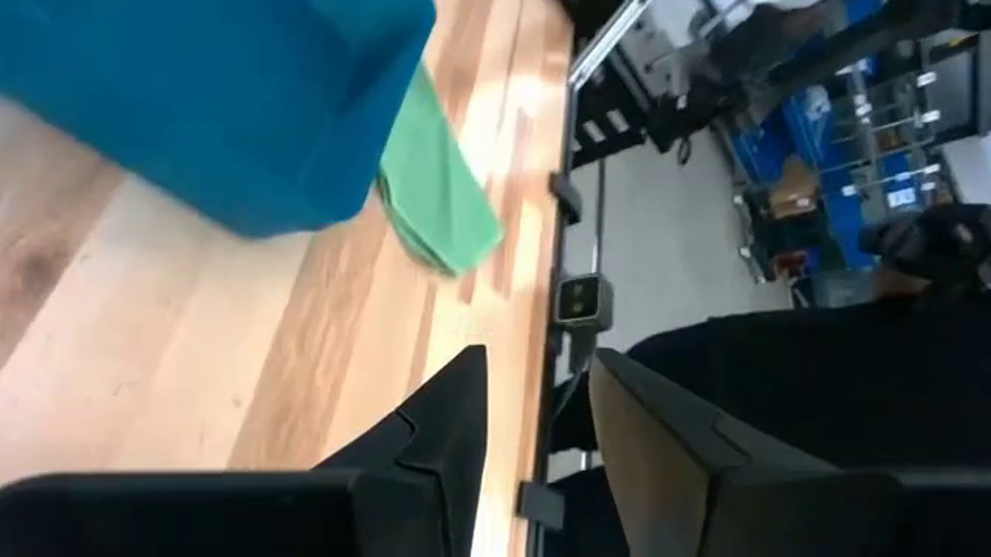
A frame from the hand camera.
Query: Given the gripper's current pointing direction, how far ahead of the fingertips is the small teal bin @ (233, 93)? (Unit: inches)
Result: 7.2
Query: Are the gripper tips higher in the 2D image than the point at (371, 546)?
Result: yes
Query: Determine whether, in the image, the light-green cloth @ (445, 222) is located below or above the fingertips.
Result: above
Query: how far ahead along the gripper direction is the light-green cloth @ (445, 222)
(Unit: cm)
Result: 27.0
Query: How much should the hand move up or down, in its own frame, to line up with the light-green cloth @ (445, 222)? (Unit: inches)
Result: down by 1.1
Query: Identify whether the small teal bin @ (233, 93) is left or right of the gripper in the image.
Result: left
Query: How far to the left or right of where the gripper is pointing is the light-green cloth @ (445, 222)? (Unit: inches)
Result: left by 2.0
